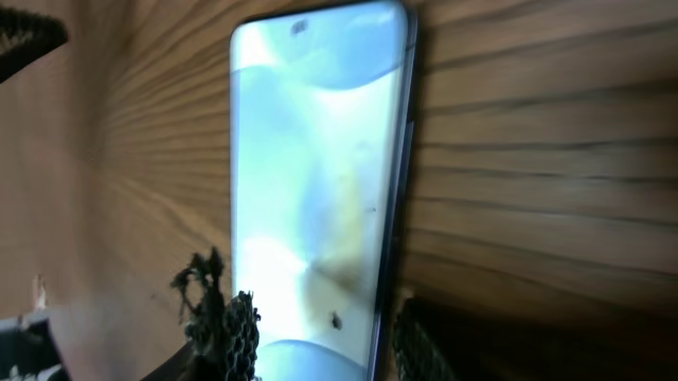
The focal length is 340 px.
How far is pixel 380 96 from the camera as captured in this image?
0.09 metres

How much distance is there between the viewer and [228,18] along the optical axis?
141 millimetres

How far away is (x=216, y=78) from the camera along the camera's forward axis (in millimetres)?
152

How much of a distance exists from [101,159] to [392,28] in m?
0.30

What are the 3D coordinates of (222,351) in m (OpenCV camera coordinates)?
(-0.022, 0.032, 0.067)

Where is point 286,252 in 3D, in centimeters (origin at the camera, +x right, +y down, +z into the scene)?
(-1.7, 2.3, 12.2)

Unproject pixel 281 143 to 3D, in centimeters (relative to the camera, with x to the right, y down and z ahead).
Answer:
(-1.9, -1.5, 11.7)

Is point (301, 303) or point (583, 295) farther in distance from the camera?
point (301, 303)

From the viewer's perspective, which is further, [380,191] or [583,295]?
[380,191]

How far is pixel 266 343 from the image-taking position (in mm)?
135

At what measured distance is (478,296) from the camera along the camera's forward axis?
8.4 centimetres

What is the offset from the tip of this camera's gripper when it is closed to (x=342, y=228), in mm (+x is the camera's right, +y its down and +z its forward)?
(2, -23, 9)

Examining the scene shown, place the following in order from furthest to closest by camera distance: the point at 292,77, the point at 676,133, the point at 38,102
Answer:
the point at 38,102 → the point at 292,77 → the point at 676,133

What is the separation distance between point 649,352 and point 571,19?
64 millimetres

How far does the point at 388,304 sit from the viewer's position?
10.2cm

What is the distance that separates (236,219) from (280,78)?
0.197 feet

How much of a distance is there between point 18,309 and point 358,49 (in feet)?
3.39

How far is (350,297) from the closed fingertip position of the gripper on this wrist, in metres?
0.01

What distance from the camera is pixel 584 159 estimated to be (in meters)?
0.07

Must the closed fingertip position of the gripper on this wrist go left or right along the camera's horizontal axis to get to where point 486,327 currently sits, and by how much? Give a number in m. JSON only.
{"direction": "right", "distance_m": 0.037}

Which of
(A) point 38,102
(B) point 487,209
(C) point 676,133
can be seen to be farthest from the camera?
(A) point 38,102

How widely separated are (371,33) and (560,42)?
0.04 meters

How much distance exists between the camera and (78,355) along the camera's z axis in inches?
20.07

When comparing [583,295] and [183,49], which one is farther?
[183,49]

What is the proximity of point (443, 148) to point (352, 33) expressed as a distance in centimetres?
4.0

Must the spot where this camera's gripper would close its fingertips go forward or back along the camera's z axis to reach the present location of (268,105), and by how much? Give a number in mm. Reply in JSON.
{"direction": "forward", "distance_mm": 24}

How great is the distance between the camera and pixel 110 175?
0.918 ft
